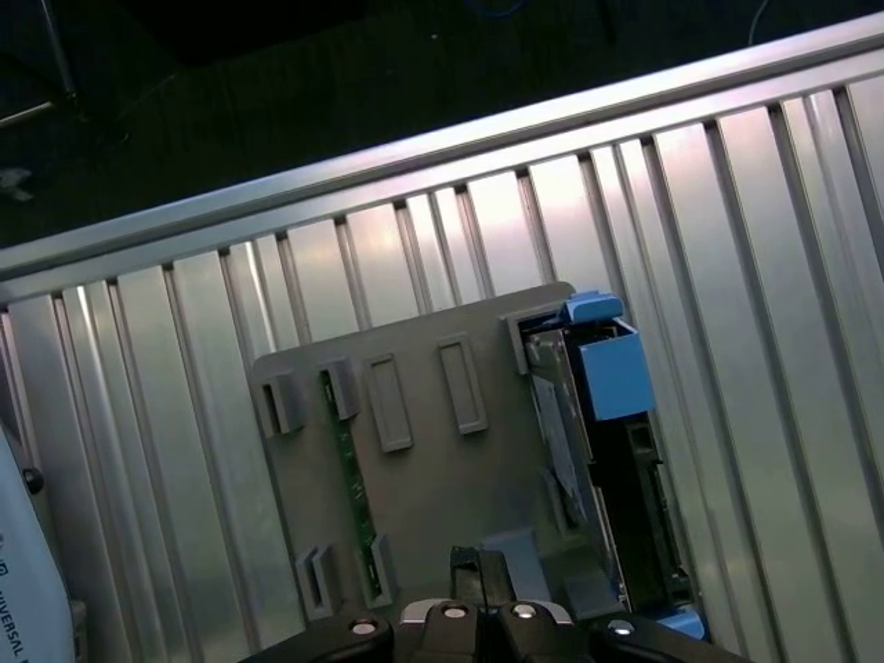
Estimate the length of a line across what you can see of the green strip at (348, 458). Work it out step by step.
True size ≈ 13.2 cm
Opposite edges: (329, 374), (379, 594)
Apparent size = √((379 − 329)² + (594 − 374)²) = 226 px
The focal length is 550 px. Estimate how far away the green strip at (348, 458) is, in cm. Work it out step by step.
Distance = focal length × true size ÷ apparent size = 550 × 13.2 ÷ 226 = 32.1 cm
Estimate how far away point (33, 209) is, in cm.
118.6
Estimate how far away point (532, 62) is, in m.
1.124
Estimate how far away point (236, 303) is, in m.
0.350
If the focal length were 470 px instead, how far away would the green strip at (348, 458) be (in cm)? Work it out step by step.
Distance = focal length × true size ÷ apparent size = 470 × 13.2 ÷ 226 = 27.5 cm
